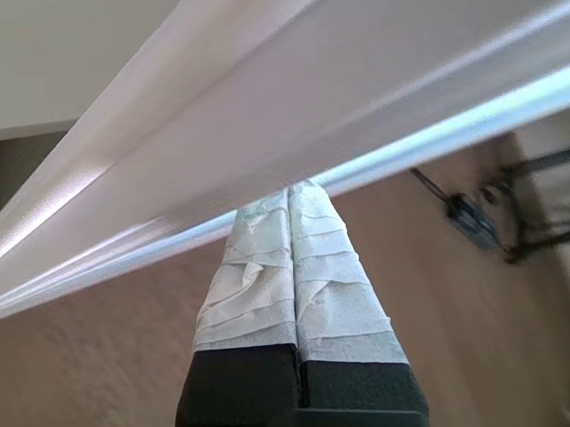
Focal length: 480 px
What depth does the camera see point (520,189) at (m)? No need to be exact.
2.07 metres
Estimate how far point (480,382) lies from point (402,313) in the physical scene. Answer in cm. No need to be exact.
44 centimetres
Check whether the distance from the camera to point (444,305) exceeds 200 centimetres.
no
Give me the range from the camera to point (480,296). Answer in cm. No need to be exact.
179 centimetres
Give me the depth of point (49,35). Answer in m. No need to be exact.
0.29 metres
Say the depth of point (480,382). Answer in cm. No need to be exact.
165 centimetres
